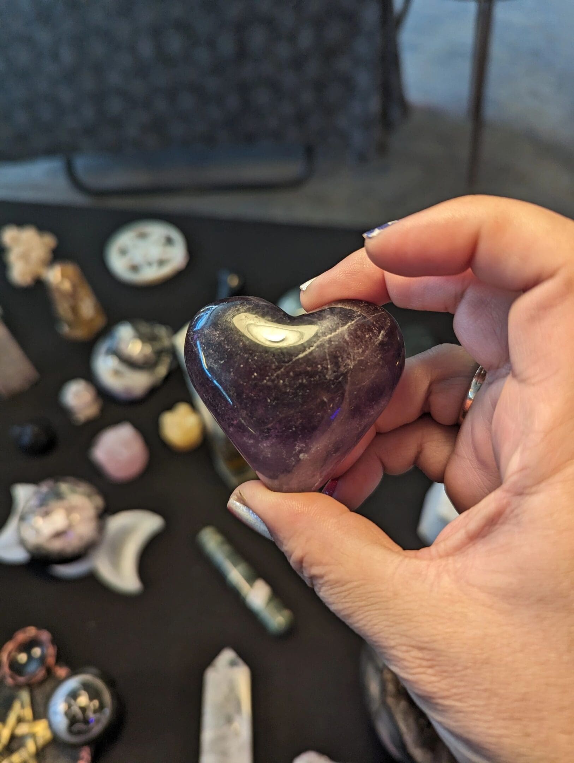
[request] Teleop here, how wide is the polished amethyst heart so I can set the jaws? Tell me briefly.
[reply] The real width of the polished amethyst heart is roughly 55 mm.
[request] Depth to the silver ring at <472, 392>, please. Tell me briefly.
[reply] Seen from the camera, the silver ring at <472, 392> lies at a depth of 251 mm.
